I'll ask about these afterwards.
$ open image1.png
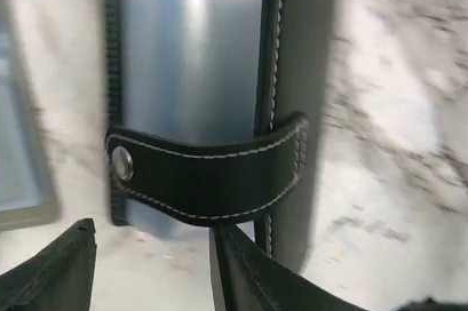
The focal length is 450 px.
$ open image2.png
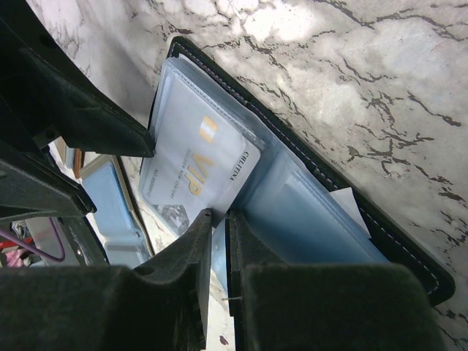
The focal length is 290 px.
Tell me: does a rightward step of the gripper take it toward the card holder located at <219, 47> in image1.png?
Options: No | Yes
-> Yes
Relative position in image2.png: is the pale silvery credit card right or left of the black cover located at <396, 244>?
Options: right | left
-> left
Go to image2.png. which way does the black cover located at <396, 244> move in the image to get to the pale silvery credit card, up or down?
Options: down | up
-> up
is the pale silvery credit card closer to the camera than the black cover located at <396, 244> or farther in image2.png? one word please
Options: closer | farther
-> farther
